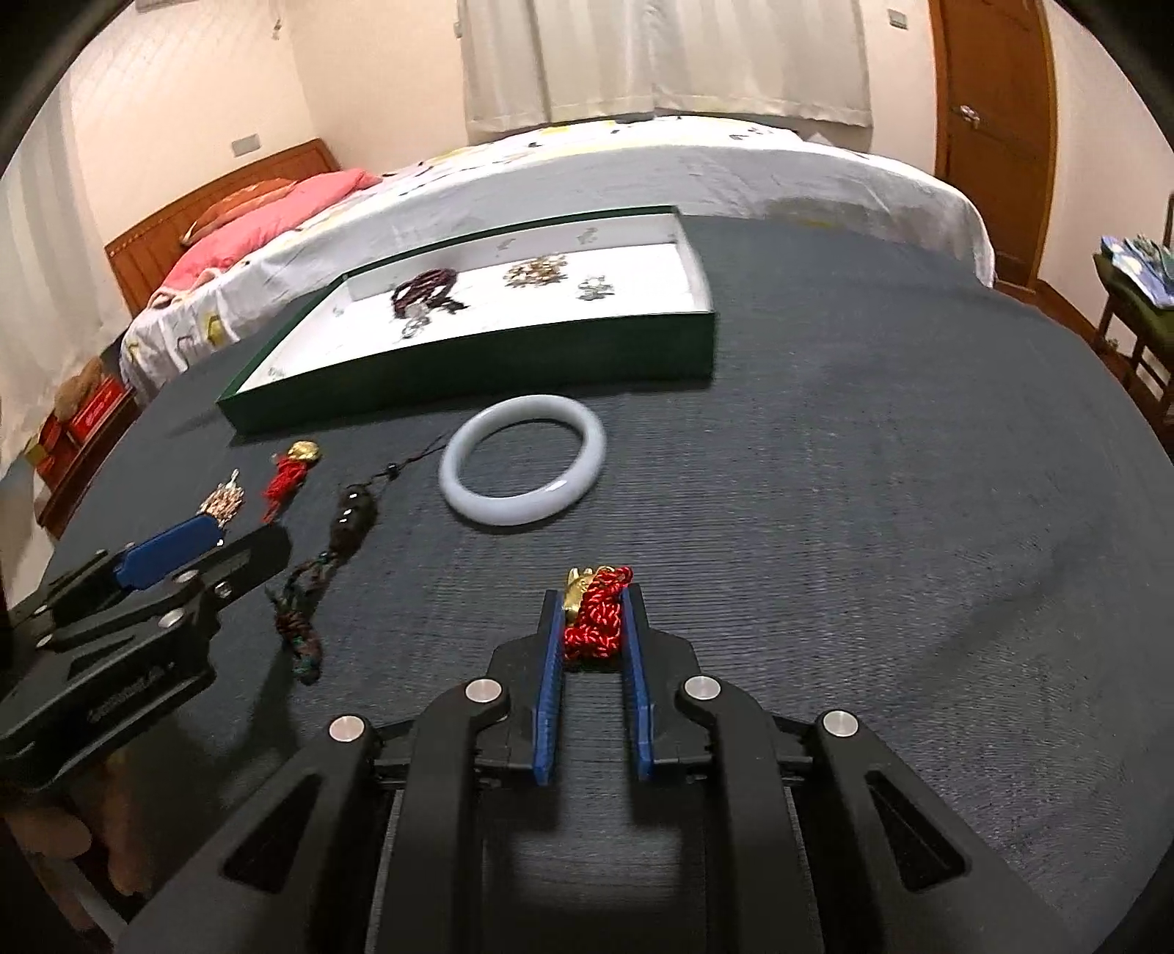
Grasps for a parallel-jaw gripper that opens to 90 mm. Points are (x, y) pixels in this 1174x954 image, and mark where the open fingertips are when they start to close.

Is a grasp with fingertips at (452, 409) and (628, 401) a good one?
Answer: No

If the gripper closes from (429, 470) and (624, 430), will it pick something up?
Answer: Yes

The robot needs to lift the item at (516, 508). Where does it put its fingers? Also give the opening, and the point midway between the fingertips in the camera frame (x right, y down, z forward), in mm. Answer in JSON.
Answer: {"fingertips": [[421, 498], [623, 423]], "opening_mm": 89, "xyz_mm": [-29, -13, 180]}

